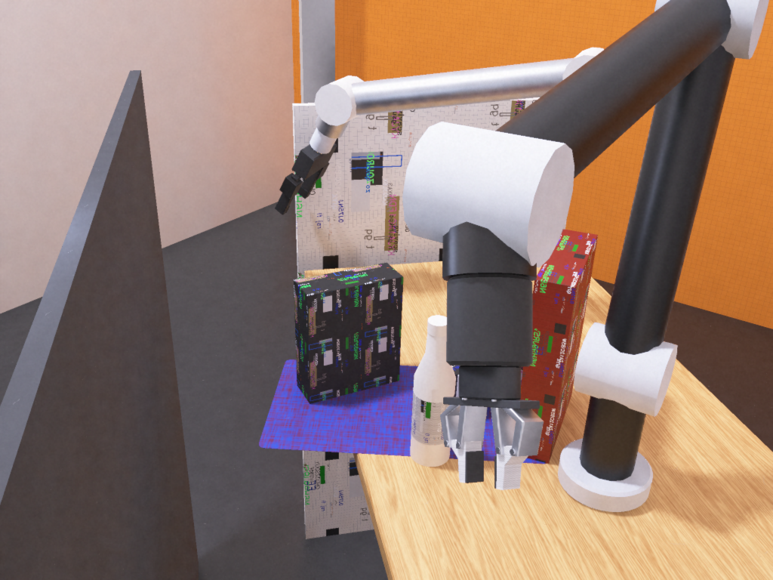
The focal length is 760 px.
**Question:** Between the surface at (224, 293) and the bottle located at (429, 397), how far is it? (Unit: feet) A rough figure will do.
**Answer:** 8

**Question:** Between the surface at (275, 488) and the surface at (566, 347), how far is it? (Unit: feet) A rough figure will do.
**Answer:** 5

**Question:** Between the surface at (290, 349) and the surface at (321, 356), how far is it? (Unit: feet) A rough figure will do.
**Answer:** 6

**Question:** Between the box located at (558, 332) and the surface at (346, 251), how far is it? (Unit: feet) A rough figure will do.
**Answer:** 3

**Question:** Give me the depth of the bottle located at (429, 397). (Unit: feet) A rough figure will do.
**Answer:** 4

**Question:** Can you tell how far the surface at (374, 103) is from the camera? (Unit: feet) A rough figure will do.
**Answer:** 5

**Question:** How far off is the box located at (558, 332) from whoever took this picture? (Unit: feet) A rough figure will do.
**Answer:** 3

